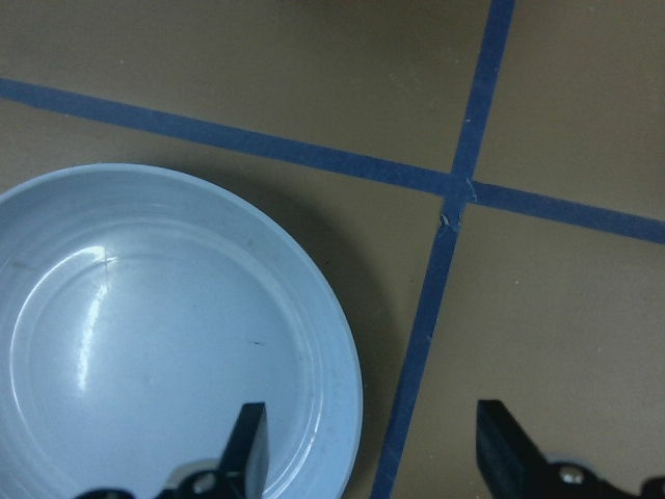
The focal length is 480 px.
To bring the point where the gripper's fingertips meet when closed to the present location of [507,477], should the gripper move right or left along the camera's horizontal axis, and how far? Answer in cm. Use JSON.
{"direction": "right", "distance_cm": 3.3}

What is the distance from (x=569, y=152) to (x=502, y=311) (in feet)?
0.248

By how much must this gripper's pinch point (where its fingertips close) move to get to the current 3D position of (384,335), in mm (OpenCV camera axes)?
(12, -18, 64)

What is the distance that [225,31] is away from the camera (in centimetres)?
20.9

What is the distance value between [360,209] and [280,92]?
62 mm

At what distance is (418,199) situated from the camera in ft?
0.706

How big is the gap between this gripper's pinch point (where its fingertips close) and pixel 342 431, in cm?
6.0

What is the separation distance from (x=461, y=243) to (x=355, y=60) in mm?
93

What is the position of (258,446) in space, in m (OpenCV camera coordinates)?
(-0.021, 0.054, 0.134)

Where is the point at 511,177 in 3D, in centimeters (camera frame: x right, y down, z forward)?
(7.8, -3.2, 21.2)

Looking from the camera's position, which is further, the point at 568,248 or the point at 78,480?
the point at 78,480

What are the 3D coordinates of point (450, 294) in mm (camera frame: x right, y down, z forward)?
(53, 21, 220)

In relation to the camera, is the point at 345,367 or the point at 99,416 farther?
the point at 99,416

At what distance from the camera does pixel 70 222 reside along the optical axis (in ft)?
0.706

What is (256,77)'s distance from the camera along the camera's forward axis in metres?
0.211

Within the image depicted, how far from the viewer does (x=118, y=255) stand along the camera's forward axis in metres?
0.221

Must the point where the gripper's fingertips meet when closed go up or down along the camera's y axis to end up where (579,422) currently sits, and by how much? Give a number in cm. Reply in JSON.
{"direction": "down", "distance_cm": 2.3}

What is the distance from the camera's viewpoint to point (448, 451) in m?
0.230

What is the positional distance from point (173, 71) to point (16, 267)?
0.114 metres

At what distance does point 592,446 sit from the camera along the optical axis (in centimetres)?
22.7

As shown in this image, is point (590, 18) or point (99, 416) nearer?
point (590, 18)

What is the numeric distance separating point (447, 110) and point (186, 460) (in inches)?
7.99

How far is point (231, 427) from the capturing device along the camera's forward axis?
0.231m

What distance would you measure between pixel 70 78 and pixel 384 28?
0.462ft

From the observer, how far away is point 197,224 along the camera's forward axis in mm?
214
